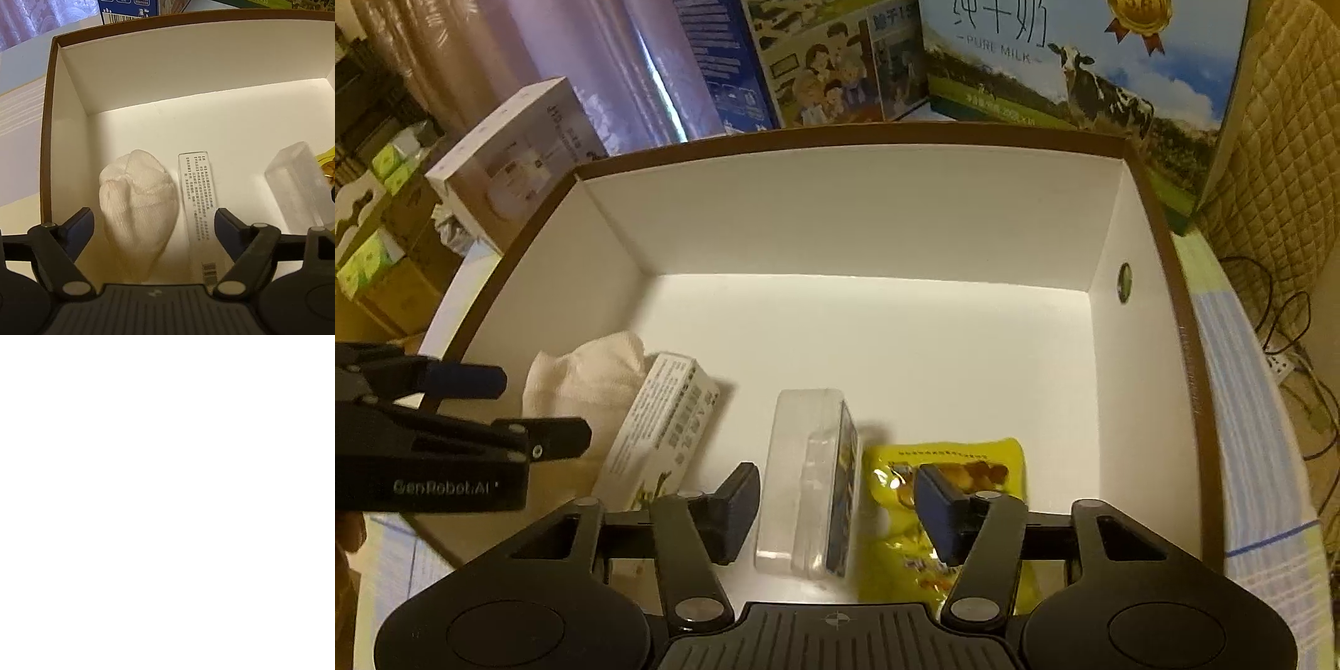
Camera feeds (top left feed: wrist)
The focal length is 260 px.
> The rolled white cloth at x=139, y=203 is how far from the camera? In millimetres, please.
194 mm
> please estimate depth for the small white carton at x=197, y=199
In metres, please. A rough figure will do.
0.21 m
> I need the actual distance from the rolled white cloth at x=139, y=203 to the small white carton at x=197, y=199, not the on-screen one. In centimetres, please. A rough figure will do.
5 cm
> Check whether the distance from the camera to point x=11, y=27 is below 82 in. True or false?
true
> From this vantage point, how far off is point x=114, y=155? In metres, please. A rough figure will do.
0.28 m
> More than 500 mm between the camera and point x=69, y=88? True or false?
false
